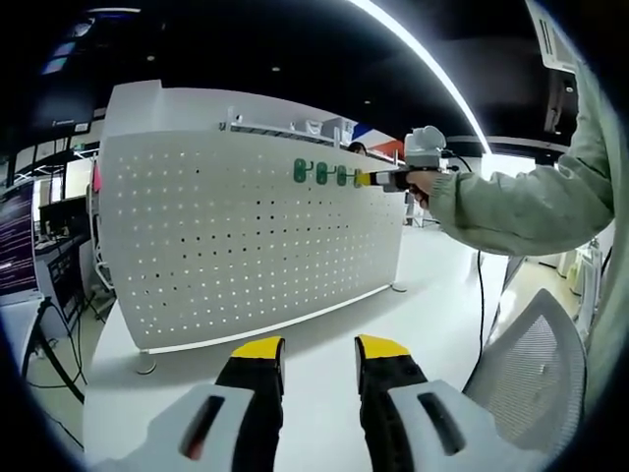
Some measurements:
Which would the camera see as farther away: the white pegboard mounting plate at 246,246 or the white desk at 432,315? The white desk
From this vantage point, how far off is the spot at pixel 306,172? Approximately 373 mm
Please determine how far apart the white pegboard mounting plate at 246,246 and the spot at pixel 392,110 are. Approximately 4043 mm
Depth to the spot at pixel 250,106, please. Approximately 2425 mm
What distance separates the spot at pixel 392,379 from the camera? Approximately 66 mm
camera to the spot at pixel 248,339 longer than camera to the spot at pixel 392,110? No
